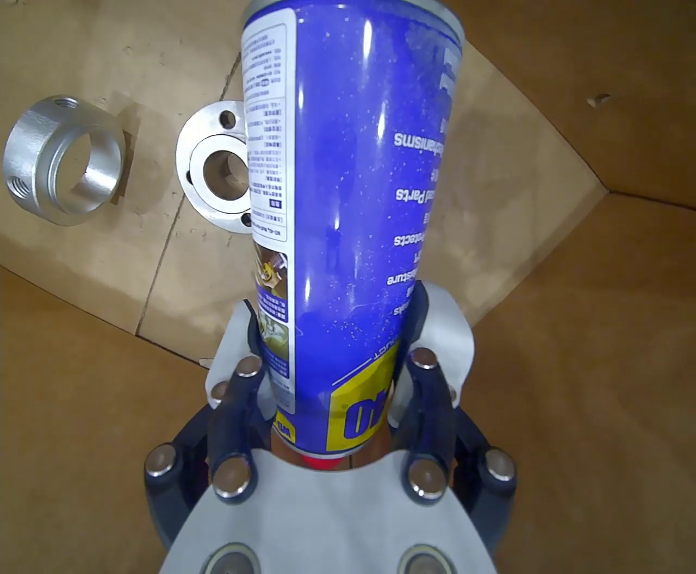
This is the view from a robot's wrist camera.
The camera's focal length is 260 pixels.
The segment joining the spray can at <348, 162> and the flanged collar at <215, 174> has a length of 3.7 inches.
The range from the camera to pixel <336, 80> is 2.2 inches.
The image puts the flanged collar at <215, 174> at a depth of 5.0 inches.
In this image, the depth of pixel <384, 399> is roughly 4.3 inches.
The camera's distance to pixel <70, 254> comes out to 5.7 inches.
The estimated depth of the spray can at <348, 162> from the camera is 2.4 inches.
